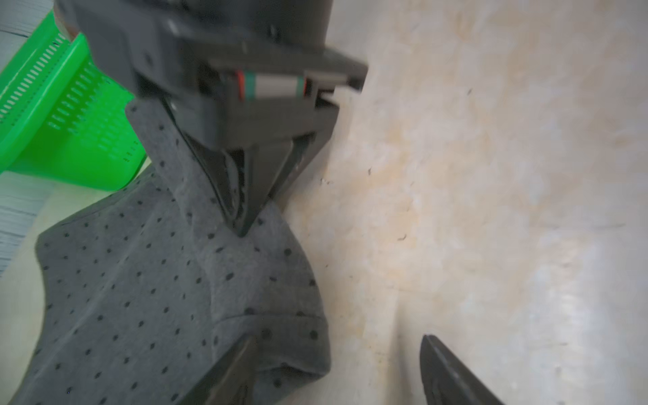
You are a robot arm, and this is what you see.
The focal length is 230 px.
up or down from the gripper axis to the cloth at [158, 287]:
down
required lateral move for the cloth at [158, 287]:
left
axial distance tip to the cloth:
7 cm
